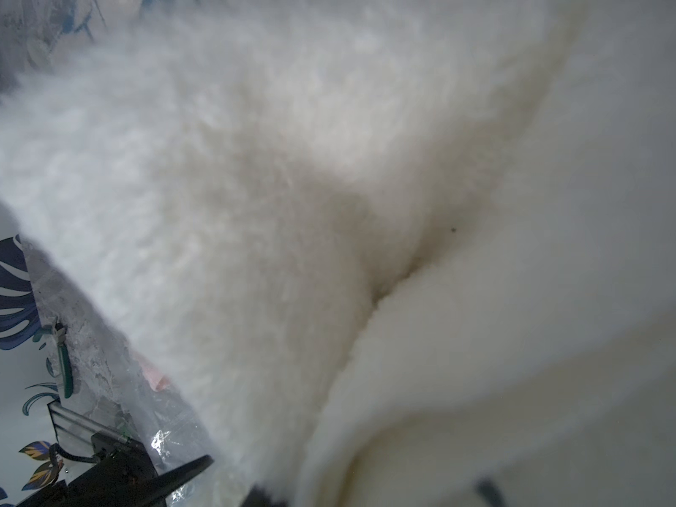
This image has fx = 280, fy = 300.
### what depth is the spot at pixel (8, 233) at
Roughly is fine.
23 inches

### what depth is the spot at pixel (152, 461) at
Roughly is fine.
17 inches

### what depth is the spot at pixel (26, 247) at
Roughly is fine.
22 inches

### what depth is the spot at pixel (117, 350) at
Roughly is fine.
16 inches

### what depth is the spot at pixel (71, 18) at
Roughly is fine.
13 inches

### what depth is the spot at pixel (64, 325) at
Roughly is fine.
20 inches

